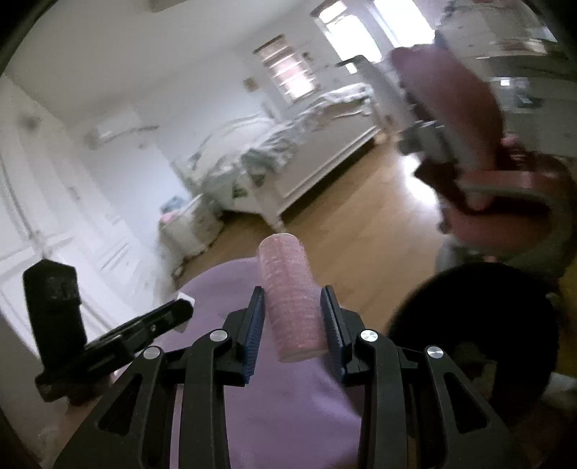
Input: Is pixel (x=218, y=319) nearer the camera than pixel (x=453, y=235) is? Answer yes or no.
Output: yes
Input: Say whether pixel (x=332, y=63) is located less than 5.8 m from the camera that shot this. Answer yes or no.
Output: yes
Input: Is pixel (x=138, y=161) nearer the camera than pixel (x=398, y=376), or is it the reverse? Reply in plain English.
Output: That's pixel (x=398, y=376).
